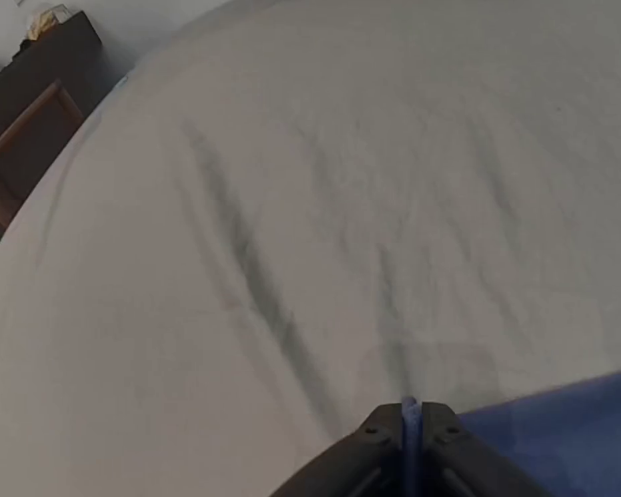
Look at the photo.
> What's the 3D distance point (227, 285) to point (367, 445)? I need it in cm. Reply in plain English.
Roughly 14.1 centimeters.
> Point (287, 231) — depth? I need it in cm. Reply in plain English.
Somewhere near 21.5 centimeters.
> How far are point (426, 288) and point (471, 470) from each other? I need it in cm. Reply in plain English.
Somewhere around 9.5 centimeters.
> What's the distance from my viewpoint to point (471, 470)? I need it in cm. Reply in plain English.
The depth is 6.8 centimeters.
